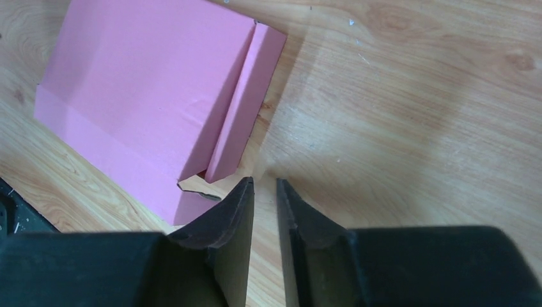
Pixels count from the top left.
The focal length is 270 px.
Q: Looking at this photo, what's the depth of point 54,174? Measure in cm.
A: I'd say 26.1 cm.
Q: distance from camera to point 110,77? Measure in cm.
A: It's 14.2 cm away.
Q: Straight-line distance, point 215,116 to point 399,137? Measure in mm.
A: It comes to 83 mm.
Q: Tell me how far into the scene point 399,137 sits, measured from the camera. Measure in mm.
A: That's 121 mm.
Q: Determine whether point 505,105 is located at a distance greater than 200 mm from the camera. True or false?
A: False
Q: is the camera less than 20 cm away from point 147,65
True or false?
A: True
